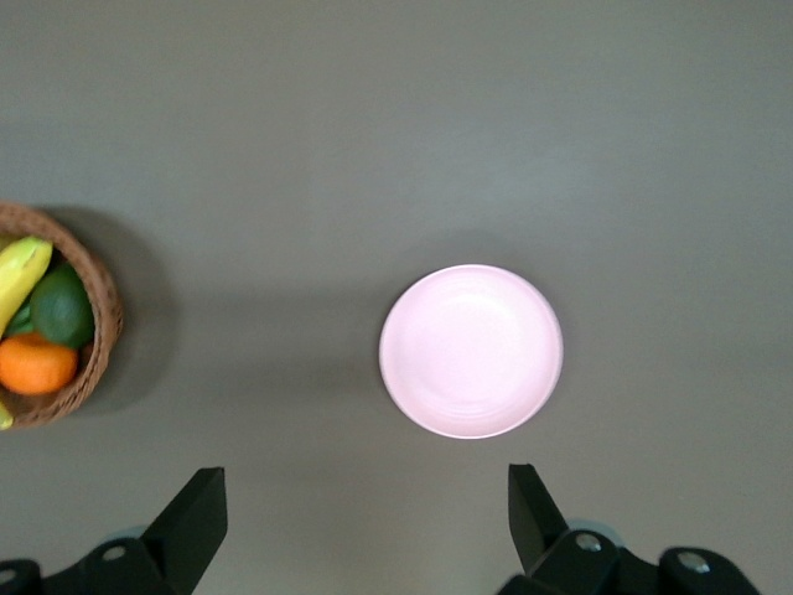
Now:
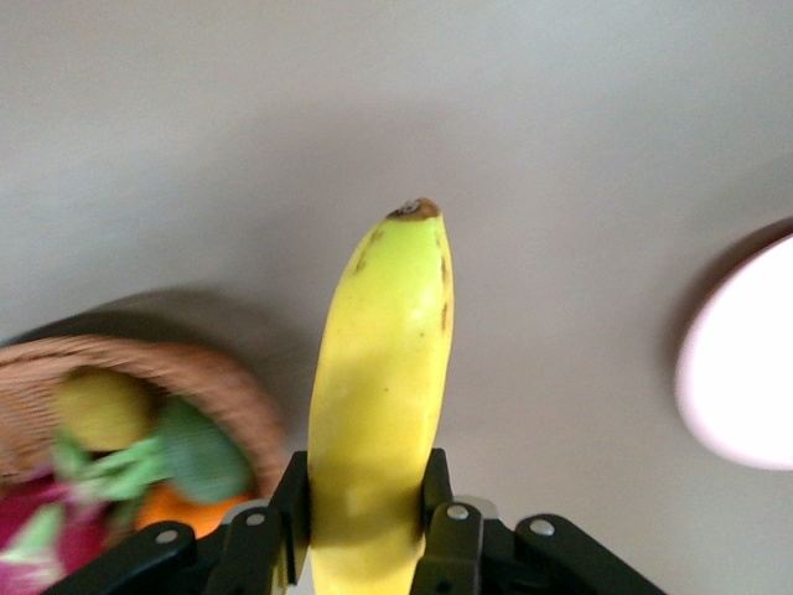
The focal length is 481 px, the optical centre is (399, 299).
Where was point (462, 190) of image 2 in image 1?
[280, 195]
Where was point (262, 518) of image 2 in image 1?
on the gripper
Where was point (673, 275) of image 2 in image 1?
[393, 283]
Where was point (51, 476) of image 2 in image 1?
out of view
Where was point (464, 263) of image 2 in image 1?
[272, 240]
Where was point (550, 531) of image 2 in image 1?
on the gripper
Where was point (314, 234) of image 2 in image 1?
[189, 197]
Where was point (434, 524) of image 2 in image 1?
on the gripper
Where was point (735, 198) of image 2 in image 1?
[431, 244]
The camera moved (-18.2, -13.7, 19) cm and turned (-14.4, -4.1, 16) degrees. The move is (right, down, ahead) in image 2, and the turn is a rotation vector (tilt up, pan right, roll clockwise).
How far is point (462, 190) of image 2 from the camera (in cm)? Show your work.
Same point in image 1: (280, 195)
Lens distortion: small
Corrected for the turn = (280, 195) rotated by (14.4, 4.1, -16) degrees = (265, 99)
Disparity in x = 265 - 462 = -197 px
Pixels from centre = 265 - 399 = -134 px
Depth = (focal length · move right - pixels from centre · move ahead) / disparity = (481 · (-18.2) - (-134) · 19) / (-197) = (-8754.2 - (-2546)) / (-197) = -6208.2 / (-197) = 31.5 cm
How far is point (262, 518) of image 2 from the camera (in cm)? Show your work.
Same point in image 1: it moves with the camera, so can't triangulate
Depth ≈ 11.5 cm
